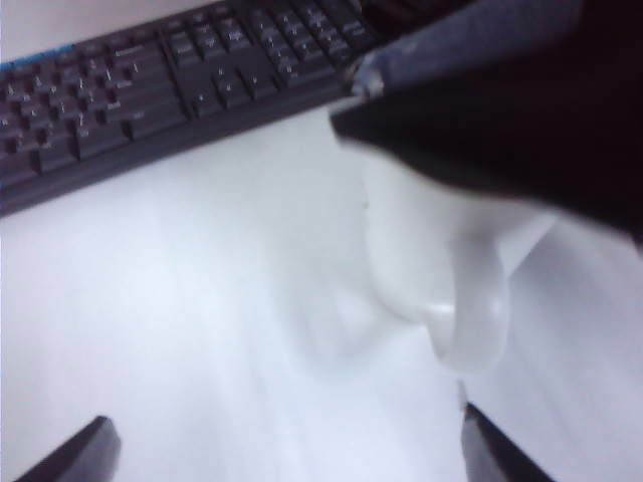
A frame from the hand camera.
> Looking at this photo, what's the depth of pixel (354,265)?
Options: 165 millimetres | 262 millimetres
262 millimetres
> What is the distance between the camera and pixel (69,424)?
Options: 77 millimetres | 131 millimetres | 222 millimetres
222 millimetres
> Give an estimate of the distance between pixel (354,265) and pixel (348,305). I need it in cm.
2.5 centimetres
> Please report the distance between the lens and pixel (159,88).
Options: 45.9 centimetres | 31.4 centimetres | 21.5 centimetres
31.4 centimetres
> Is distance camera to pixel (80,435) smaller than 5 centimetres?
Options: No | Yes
No
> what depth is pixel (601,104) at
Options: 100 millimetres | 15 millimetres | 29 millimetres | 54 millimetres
100 millimetres
